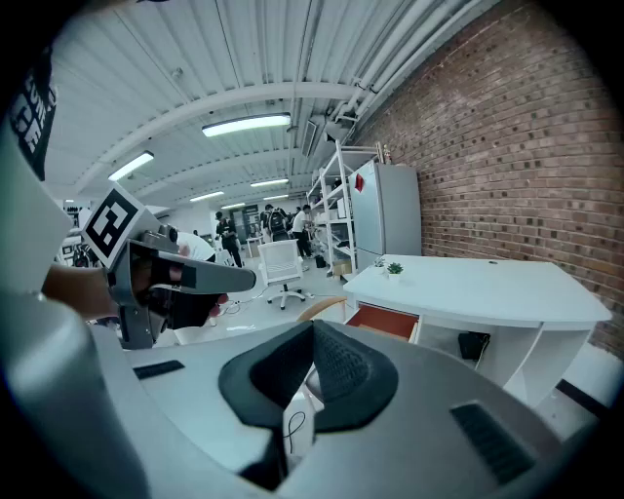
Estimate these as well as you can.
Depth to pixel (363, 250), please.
162 cm

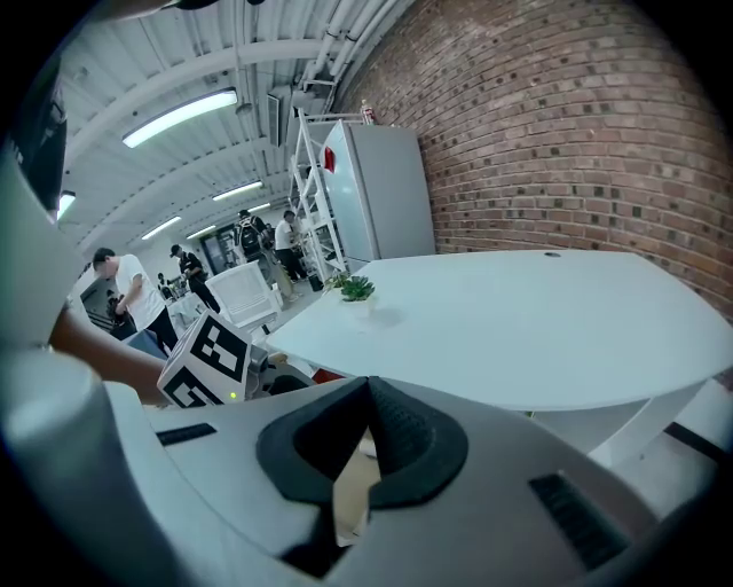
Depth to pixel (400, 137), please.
90 cm

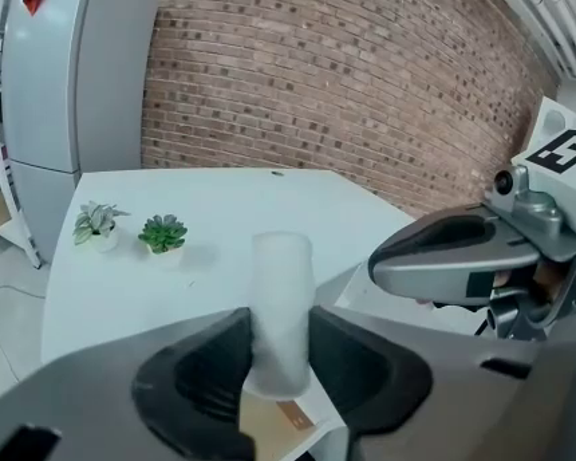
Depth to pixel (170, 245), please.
28 cm

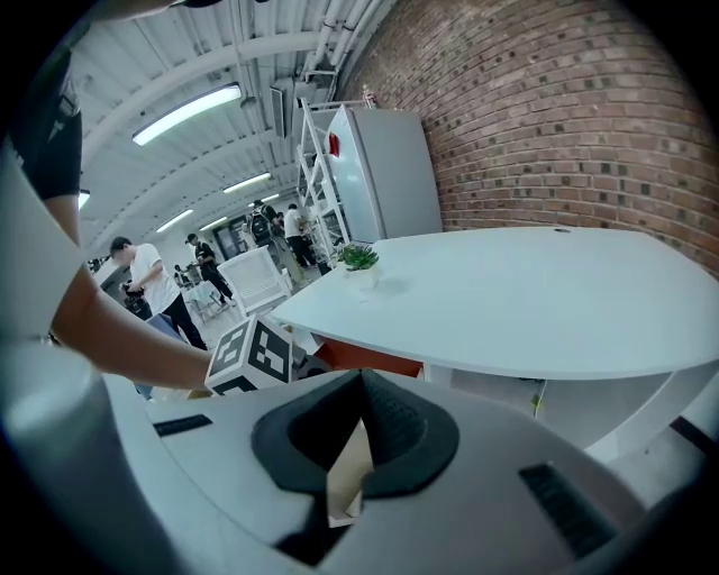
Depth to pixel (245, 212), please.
437 cm

